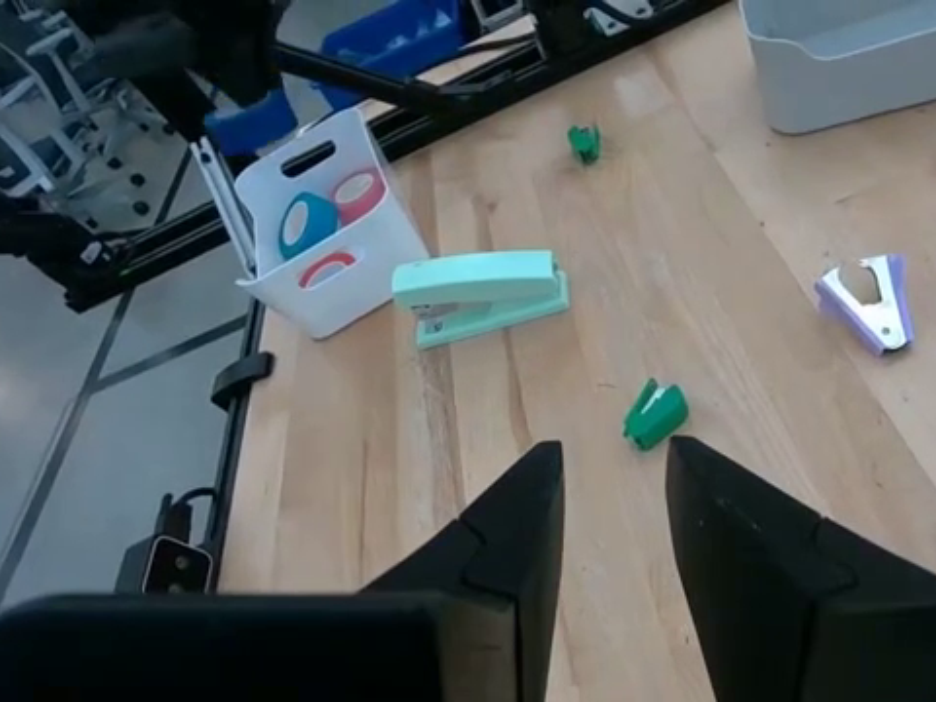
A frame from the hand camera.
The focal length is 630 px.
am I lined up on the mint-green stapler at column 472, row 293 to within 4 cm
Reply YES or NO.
NO
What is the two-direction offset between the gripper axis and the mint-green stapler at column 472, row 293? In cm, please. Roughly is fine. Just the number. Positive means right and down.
[-6, 6]
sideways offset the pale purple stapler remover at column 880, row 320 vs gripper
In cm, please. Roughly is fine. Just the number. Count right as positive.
16
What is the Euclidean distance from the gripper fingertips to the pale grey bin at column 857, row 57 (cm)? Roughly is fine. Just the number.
41
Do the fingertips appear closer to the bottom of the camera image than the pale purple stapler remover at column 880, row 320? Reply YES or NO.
YES
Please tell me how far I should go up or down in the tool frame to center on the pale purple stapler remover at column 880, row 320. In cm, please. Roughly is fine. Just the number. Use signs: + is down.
4
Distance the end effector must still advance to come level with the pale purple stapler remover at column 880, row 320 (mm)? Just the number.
223
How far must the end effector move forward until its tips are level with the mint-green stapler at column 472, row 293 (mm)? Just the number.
321
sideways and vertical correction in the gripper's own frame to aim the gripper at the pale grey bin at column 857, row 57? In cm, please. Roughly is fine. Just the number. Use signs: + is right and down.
[19, -9]
